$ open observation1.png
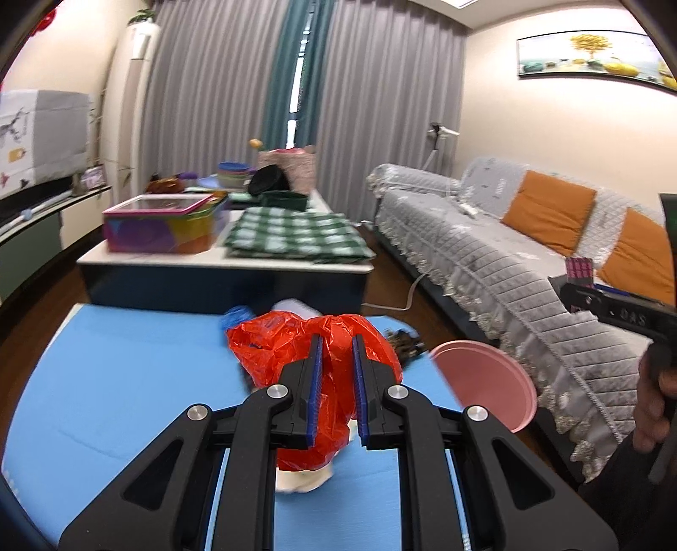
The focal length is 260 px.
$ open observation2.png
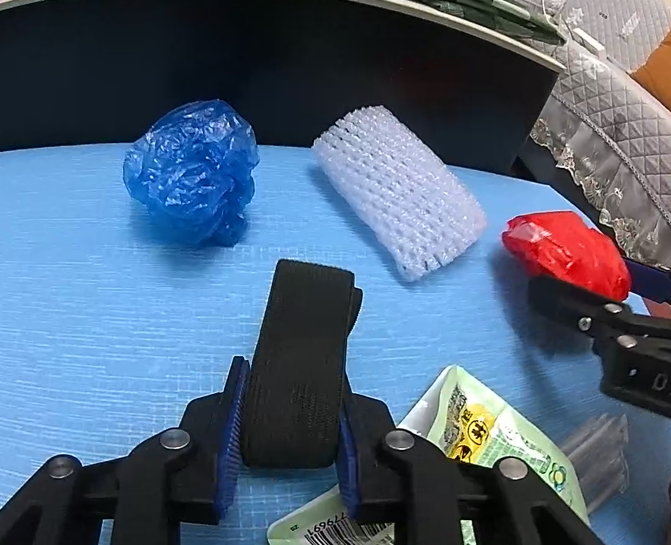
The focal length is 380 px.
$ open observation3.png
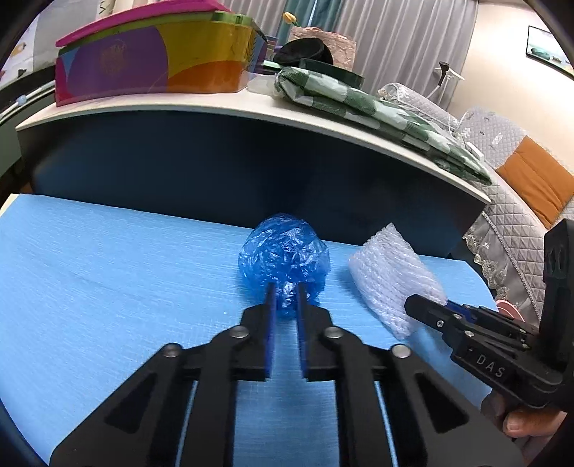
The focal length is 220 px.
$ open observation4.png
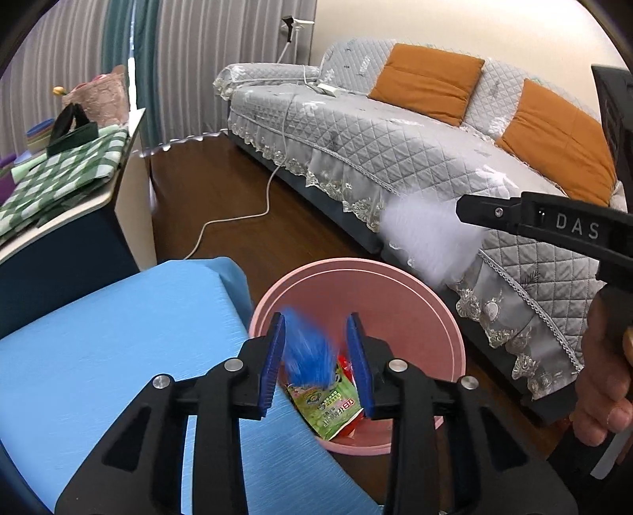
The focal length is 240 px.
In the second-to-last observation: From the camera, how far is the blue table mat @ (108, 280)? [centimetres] 12
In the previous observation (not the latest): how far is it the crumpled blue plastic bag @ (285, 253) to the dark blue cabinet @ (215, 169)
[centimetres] 8
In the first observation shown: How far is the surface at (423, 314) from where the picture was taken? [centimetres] 110
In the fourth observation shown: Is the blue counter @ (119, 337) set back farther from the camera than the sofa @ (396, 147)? no
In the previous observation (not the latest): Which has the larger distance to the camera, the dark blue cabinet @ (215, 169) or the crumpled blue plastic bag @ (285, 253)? dark blue cabinet
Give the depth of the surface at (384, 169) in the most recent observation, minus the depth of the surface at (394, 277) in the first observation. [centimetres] -88
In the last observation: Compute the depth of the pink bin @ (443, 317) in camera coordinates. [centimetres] 28
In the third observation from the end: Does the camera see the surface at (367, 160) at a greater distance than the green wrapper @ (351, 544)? yes
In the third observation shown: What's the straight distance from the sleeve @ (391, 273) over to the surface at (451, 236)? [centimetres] 13
